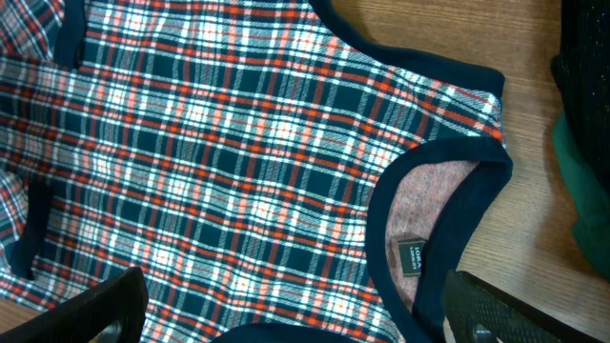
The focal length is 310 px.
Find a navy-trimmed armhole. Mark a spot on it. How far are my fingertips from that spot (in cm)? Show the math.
Where the fingertips would meet: at (301, 284), depth ~ 9.5 cm
Navy-trimmed armhole: at (477, 149), depth ~ 21.8 cm
Forward = object depth - fingertip depth = 21.8 - 9.5 = 12.3 cm
Right of the fingertips ~ 12.5 cm
Down from the fingertips ~ -5.0 cm
Distance = sqrt(forward**2 + right**2 + down**2) = sqrt(12.3**2 + 12.5**2 + (-5.0)**2) = 18.2 cm
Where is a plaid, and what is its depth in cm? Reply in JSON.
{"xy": [216, 137], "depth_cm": 28.4}
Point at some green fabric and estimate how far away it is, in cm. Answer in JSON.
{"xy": [592, 227], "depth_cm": 22.6}
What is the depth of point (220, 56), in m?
0.276
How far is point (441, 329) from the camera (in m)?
0.257
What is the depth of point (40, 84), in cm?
31.8
